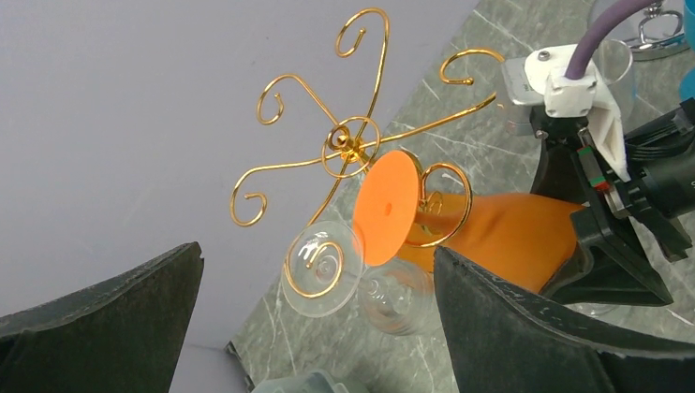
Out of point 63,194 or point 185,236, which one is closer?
point 63,194

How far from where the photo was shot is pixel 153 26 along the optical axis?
0.474 metres

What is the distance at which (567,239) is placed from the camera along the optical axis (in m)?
0.283

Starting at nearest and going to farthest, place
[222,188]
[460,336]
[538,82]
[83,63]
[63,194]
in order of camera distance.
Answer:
1. [460,336]
2. [538,82]
3. [83,63]
4. [63,194]
5. [222,188]

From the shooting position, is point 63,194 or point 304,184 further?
point 304,184

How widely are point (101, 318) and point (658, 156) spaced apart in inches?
10.58

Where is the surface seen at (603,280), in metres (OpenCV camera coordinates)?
(0.161, 0.053, 0.257)

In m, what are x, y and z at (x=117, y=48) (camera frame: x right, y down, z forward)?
(-0.270, -0.174, 0.464)

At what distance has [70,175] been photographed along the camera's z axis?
0.499 metres

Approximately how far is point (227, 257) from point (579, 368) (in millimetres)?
693

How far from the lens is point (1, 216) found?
0.476 meters

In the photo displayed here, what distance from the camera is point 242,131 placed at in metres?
0.605

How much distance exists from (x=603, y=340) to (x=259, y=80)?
22.70 inches

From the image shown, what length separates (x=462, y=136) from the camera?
65.7 cm

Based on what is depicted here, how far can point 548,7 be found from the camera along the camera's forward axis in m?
0.652

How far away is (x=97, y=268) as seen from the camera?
0.580 m

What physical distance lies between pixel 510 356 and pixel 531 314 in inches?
0.40

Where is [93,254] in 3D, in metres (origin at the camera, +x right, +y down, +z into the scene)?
(-0.369, 0.084, 0.565)

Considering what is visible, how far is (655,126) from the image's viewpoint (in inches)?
9.23

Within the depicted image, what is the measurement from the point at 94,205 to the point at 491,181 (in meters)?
0.561

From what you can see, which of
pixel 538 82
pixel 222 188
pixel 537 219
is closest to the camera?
pixel 538 82

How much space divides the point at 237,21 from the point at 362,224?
381mm

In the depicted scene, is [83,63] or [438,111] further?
[438,111]
